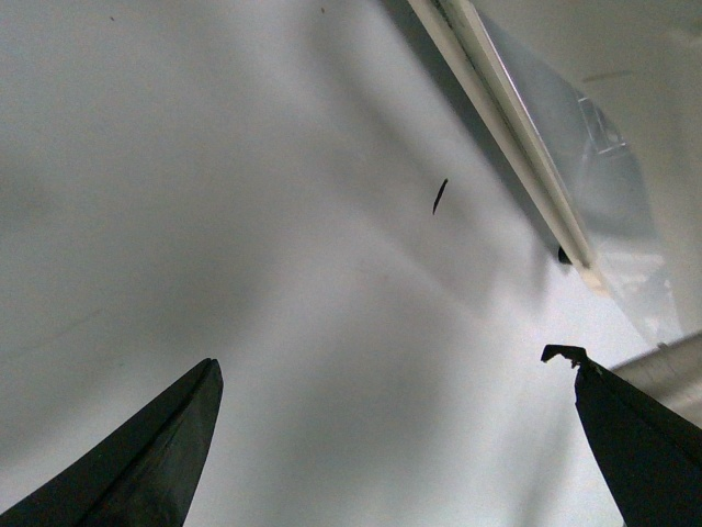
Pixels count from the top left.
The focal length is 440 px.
camera range to the spot at pixel column 368, row 328 (inches) = 8
camera range to the spot at pixel column 482, row 288 (inches) = 11
camera range to the spot at pixel column 509, row 352 (inches) = 12
